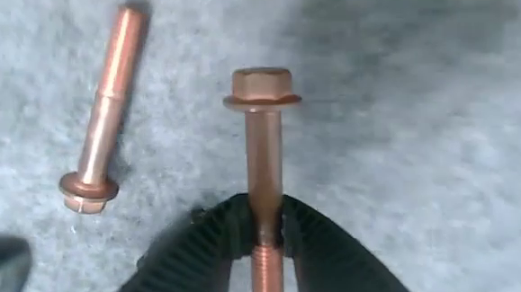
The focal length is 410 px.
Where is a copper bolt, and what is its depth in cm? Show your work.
Position in the image: (86, 189)
Opposite edges: (79, 212), (139, 41)
Size in pixels = sqrt((139 - 79)^2 + (212 - 41)^2) = 181 px
True size ≈ 6.8 cm
Distance from the camera = focal length * true size / size in pixels = 410 * 6.8 / 181 = 15.4 cm
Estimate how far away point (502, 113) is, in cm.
16.4
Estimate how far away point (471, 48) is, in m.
0.153
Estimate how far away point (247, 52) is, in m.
0.149
